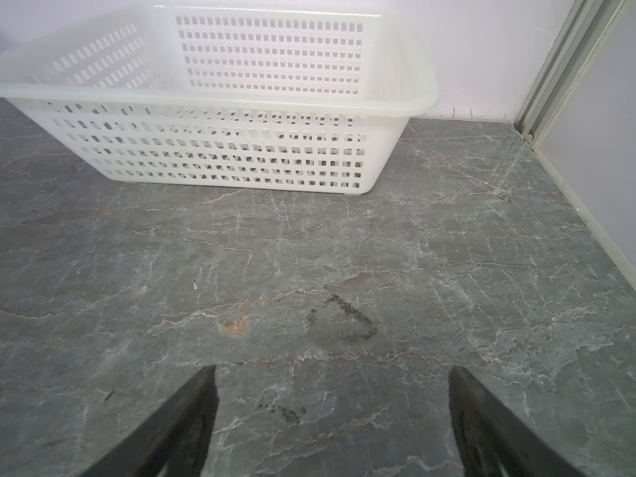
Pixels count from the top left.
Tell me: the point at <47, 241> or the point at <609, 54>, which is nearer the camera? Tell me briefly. I'd say the point at <47, 241>.
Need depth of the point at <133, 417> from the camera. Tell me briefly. About 6.4 inches from the camera.
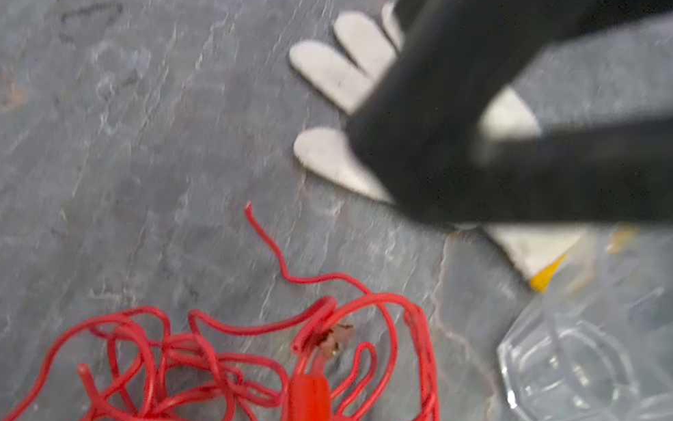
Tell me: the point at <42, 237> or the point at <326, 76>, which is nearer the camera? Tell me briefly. I'd say the point at <42, 237>.
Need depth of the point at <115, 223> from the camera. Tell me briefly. About 9.0 inches from the camera.
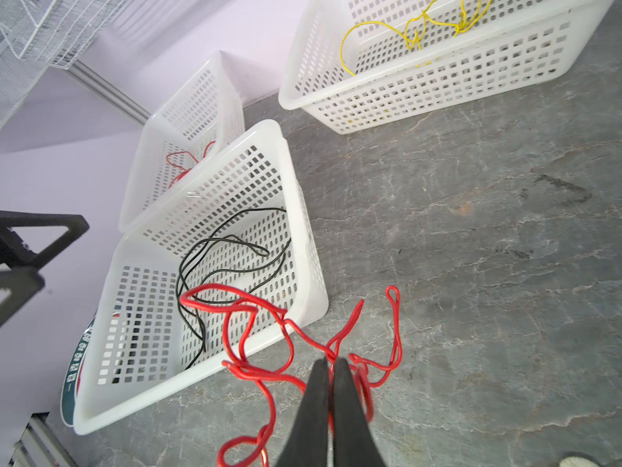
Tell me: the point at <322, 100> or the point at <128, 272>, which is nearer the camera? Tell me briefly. I'd say the point at <322, 100>.
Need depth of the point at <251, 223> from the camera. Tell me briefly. About 17.4 inches from the camera.
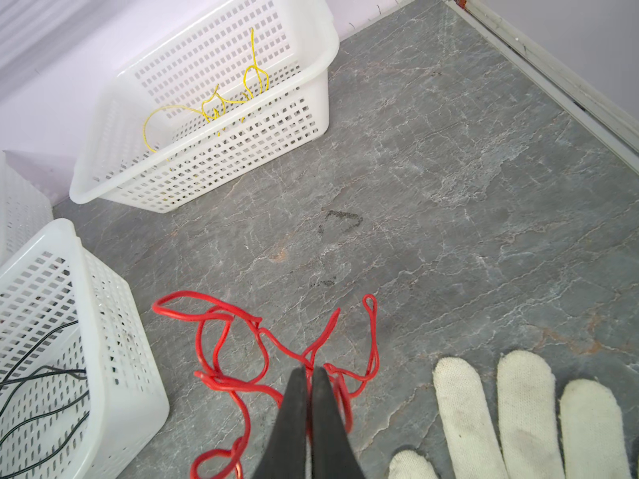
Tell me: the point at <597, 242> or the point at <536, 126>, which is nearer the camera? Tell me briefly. I'd say the point at <597, 242>.
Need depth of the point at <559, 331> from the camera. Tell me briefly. About 7.9 inches from the camera.
